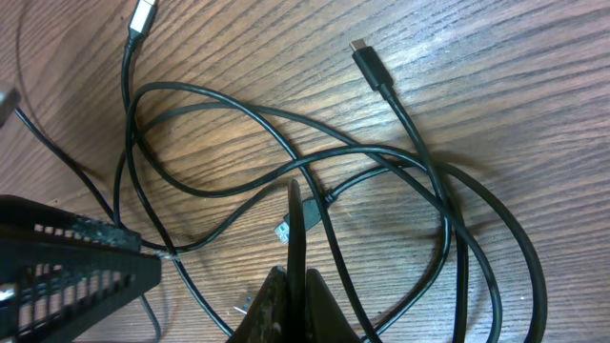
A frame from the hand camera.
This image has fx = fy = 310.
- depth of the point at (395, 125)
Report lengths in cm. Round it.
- about 17 centimetres
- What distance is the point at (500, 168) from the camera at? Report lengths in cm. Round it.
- about 15 centimetres
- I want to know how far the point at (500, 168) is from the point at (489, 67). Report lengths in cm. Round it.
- about 5 centimetres
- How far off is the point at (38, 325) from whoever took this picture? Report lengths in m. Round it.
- about 0.13 metres
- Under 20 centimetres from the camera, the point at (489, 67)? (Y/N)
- Y
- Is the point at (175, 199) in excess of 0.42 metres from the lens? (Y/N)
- N
